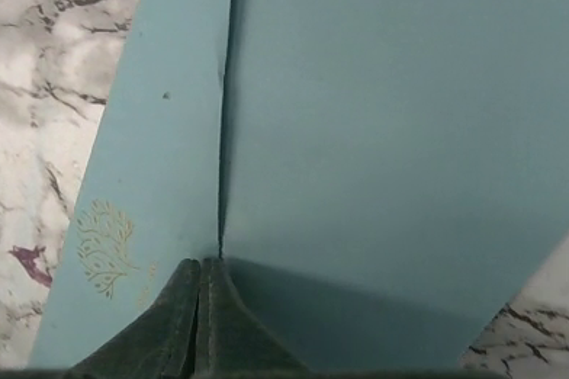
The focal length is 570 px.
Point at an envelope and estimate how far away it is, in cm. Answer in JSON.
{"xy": [362, 111], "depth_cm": 11.9}
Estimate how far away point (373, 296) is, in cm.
12.8
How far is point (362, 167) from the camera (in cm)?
12.2
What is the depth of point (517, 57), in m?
0.101
